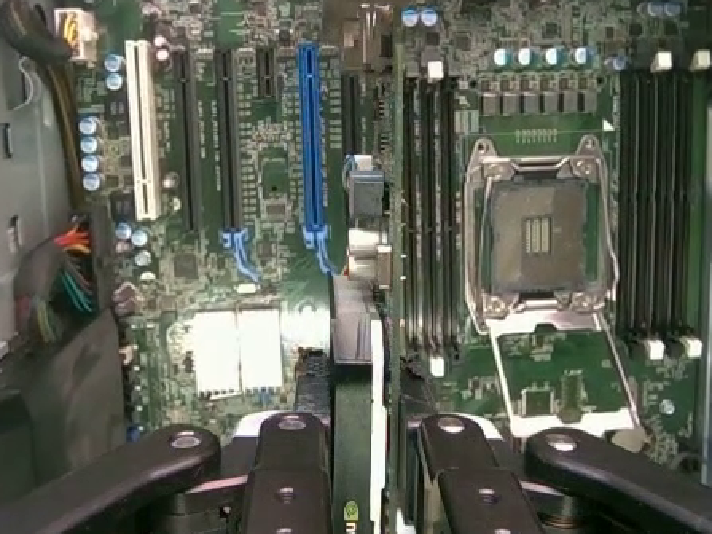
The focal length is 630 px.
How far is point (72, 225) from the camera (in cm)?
28.7
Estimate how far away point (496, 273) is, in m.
0.33
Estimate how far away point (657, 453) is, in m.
0.34
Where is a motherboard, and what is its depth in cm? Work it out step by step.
Pixel: (542, 69)
Edge pixels: (85, 176), (701, 186)
Size in the image = sqrt((701 - 85)^2 + (186 - 176)^2) = 616 px
Actual size ≈ 31.7 cm
Distance from the camera = focal length * actual size / size in the image = 630 * 31.7 / 616 = 32.4 cm
